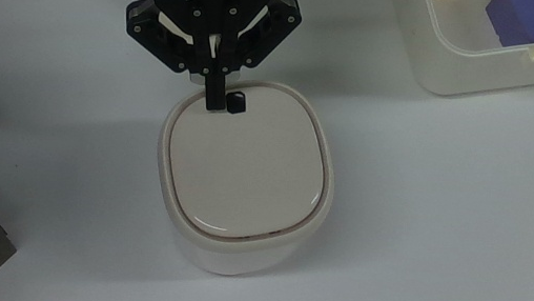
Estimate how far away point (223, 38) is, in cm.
67.2
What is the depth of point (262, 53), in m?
0.689
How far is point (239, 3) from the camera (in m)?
0.660
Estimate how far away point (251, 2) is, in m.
0.660
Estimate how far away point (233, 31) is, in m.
0.668
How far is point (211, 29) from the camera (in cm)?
67.3
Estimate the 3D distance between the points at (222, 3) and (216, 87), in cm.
8.7
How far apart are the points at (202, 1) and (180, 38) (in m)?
0.056
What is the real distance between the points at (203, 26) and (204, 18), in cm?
0.6
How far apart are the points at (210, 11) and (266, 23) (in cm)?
4.9
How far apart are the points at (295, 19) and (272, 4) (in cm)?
2.0
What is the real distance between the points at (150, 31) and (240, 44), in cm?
7.3
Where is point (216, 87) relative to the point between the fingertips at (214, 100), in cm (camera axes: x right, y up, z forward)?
0.1, 1.1, -1.4
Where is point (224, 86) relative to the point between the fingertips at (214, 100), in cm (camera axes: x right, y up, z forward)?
0.7, 1.2, -2.4
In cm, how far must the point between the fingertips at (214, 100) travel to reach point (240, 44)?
5.7
